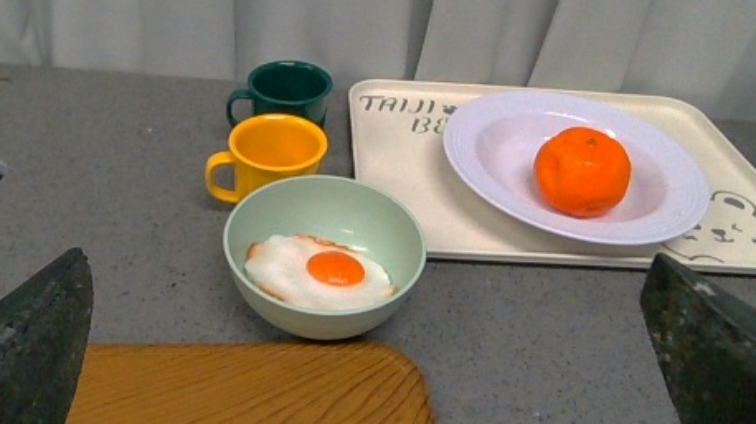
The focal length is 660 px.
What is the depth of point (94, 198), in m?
0.548
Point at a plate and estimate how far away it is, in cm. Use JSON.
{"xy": [649, 212], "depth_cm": 56.1}
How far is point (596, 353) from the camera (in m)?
0.439
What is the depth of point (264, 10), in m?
0.692
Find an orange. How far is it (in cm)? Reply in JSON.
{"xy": [583, 172], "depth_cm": 52.4}
